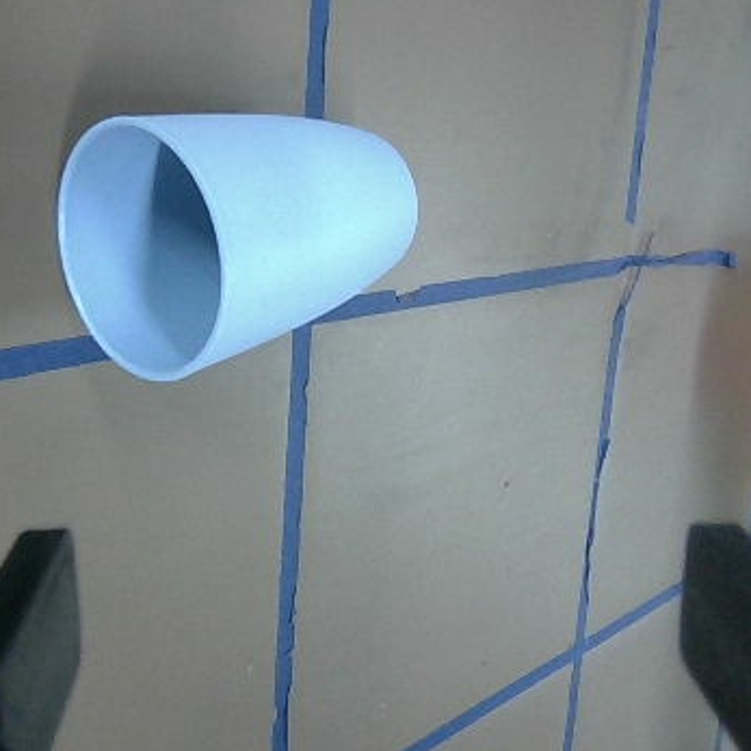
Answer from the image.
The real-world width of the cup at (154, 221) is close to 7.3 cm.
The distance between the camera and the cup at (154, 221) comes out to 33.6 cm.
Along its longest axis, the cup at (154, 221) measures 12.5 cm.
